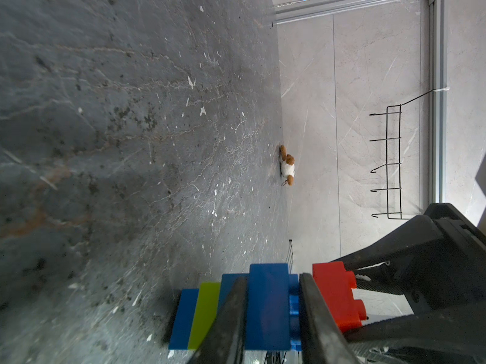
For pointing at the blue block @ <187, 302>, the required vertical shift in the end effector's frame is down.
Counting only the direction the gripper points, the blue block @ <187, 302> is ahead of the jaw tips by 24 mm.
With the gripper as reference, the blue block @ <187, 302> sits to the left.
